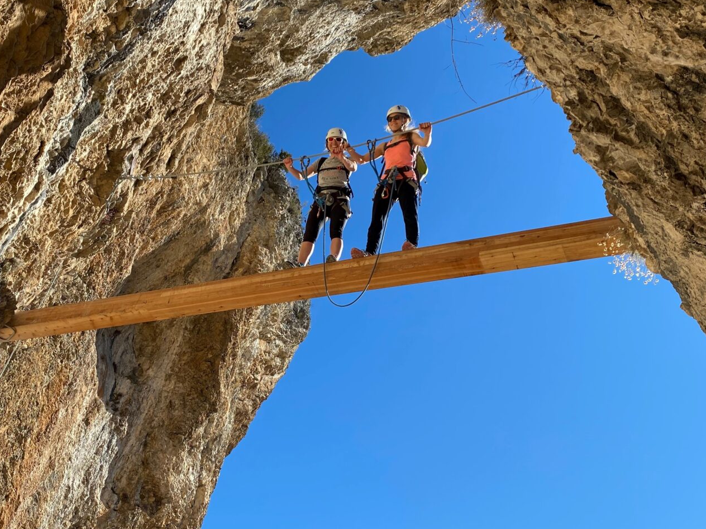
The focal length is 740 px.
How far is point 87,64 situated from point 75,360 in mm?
3590

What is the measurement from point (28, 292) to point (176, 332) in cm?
347

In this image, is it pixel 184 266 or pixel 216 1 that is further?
pixel 184 266

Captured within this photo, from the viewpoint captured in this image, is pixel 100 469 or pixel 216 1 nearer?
pixel 216 1

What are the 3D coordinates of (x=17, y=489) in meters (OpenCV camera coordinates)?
(-3.33, 2.23, 7.16)

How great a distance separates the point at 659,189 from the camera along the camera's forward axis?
306 cm

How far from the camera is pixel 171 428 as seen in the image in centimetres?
992

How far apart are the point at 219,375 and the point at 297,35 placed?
471cm

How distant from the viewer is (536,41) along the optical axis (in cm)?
325

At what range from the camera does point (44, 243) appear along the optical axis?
662cm

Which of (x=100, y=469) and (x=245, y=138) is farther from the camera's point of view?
(x=245, y=138)

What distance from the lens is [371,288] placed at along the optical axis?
18.2 ft

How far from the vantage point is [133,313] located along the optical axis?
5913mm

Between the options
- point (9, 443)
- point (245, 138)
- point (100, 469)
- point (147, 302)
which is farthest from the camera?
point (245, 138)

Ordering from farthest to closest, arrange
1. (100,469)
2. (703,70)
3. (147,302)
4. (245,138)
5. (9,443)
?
(245,138) → (100,469) → (9,443) → (147,302) → (703,70)

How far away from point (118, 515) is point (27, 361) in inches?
117

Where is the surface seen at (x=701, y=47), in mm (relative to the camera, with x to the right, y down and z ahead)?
(1107, -694, 2454)

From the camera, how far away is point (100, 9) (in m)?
5.72

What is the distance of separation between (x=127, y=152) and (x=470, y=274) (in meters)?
3.68

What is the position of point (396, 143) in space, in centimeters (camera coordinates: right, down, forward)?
(40, -114, 705)

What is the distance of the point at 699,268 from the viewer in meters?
3.18

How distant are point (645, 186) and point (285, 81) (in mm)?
7924

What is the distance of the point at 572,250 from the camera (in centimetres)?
499
